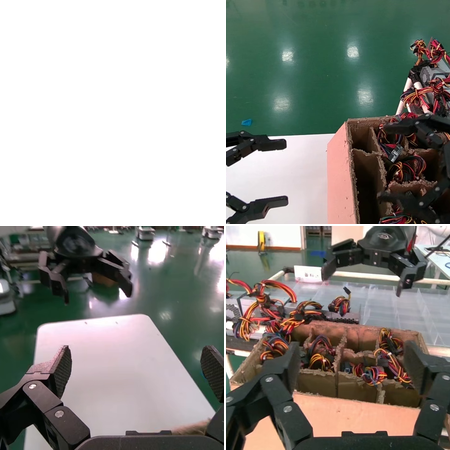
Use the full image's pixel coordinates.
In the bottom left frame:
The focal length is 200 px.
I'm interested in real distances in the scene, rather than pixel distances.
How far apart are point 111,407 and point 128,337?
0.39 m

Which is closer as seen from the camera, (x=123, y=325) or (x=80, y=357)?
(x=80, y=357)

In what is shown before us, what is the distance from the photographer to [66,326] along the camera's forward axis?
104.3cm

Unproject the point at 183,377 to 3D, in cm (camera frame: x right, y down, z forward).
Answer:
(28.2, 15.5, 78.5)

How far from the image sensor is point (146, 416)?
654mm

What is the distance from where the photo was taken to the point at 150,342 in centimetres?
95.3

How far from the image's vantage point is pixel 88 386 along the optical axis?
2.454ft

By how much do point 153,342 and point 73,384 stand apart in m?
0.42

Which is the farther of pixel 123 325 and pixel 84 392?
pixel 123 325

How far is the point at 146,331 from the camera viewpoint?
102.3 cm

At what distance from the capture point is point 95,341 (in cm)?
95.7

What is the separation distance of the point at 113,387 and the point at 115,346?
234 millimetres

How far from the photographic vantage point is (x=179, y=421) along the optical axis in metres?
0.64

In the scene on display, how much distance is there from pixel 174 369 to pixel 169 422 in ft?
0.80

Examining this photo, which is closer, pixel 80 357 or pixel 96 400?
pixel 96 400

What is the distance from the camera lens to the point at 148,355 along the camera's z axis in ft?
2.91

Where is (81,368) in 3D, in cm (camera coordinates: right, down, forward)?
(-12.1, 12.3, 82.1)
